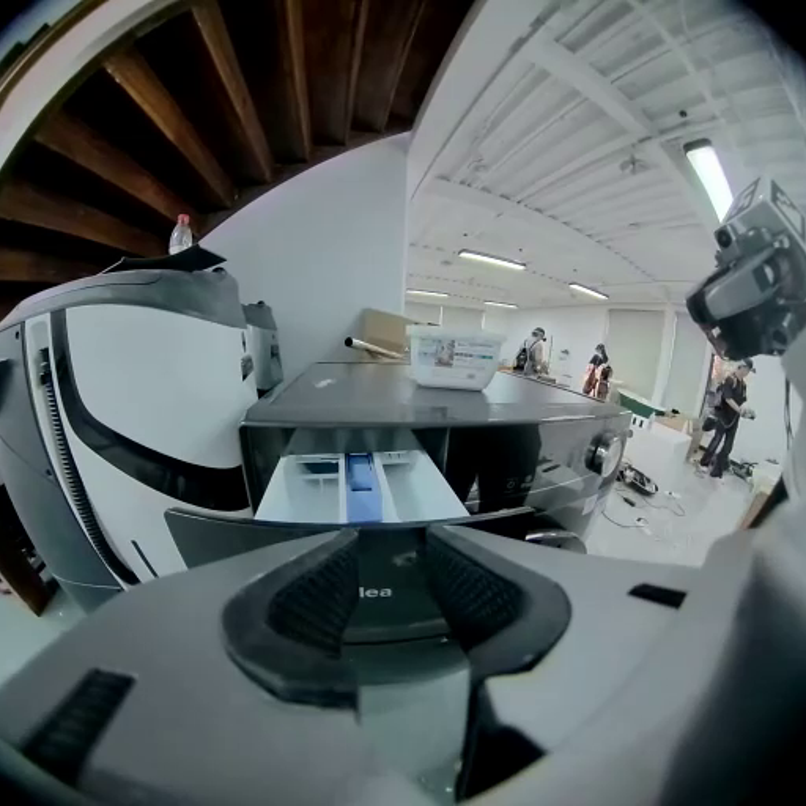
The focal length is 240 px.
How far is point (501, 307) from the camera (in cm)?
506.6
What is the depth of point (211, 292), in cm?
37.2
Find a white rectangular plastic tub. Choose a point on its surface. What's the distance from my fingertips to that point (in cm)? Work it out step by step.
Where the fingertips would meet: pixel (403, 513), depth ≈ 11.0 cm
White rectangular plastic tub: pixel (454, 358), depth ≈ 37.1 cm
Ahead = object depth - fingertip depth = 37.1 - 11.0 = 26.1 cm
Right of the fingertips ≈ 10.0 cm
Down from the fingertips ≈ -12.9 cm
Straight-line distance = √(ahead² + right² + down²) = √(26.1² + 10.0² + (-12.9)²) = 30.8 cm
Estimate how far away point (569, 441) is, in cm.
26.0
